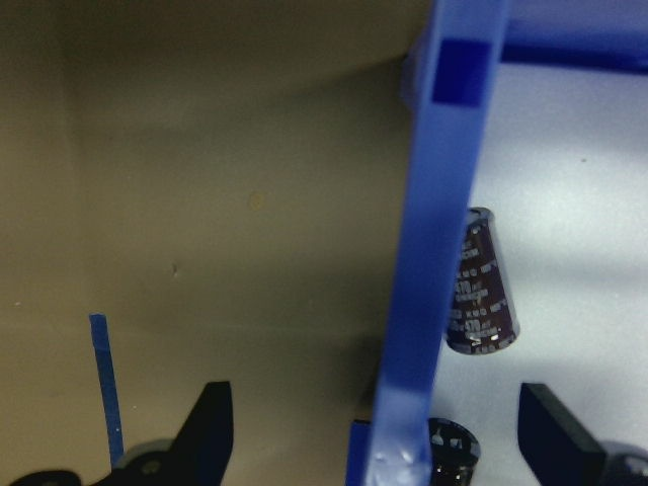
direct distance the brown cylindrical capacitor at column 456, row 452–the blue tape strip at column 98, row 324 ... 20 centimetres
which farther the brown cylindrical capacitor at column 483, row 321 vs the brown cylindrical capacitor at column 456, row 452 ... the brown cylindrical capacitor at column 456, row 452
